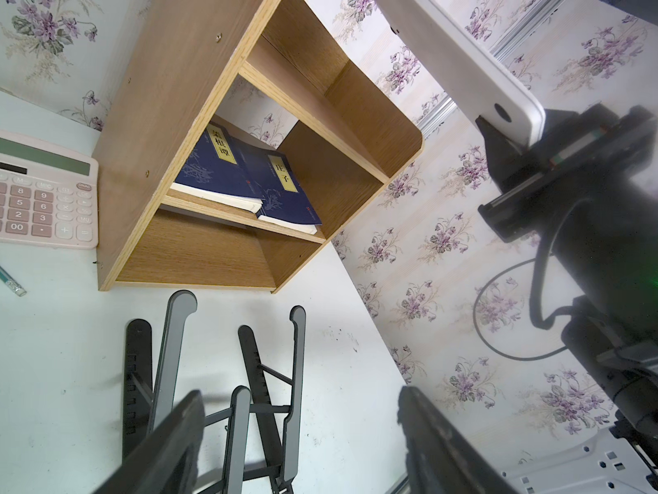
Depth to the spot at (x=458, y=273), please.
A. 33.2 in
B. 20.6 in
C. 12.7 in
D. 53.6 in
A.
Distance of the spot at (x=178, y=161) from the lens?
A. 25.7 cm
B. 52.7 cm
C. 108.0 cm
A.
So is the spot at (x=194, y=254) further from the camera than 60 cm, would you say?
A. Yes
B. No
B.
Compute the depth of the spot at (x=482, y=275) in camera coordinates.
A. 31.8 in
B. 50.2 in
A.
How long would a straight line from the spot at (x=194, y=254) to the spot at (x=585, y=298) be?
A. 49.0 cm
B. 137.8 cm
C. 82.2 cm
A.
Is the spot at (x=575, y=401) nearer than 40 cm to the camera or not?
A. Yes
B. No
B.
